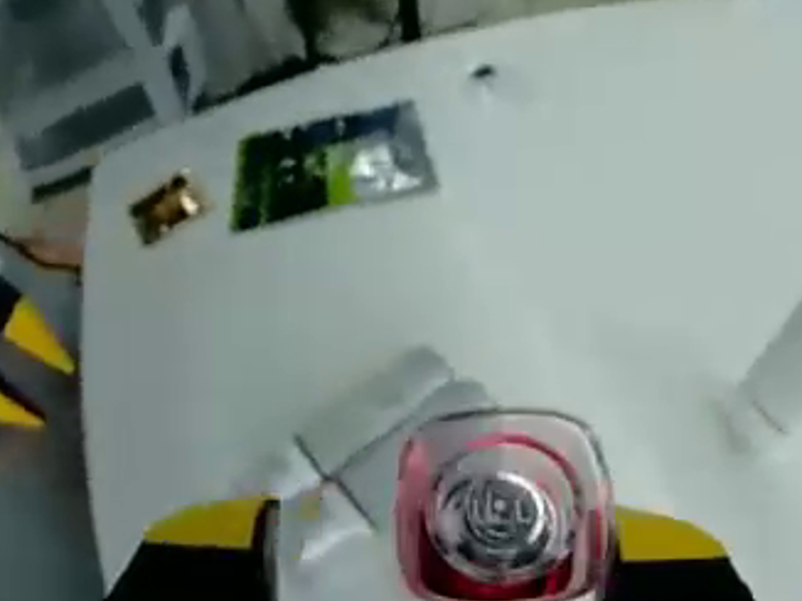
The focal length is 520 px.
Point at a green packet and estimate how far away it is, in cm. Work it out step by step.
Position in the image: (325, 163)
Edge pixels: (236, 185), (423, 145)
Span in pixels = sqrt((423 - 236)^2 + (185 - 145)^2) = 191 px
Real span: about 15.1 cm
Distance from the camera = focal length * real span / span in pixels = 520 * 15.1 / 191 = 41.1 cm
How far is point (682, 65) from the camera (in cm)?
47.6
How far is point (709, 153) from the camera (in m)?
0.384
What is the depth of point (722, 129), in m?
0.405
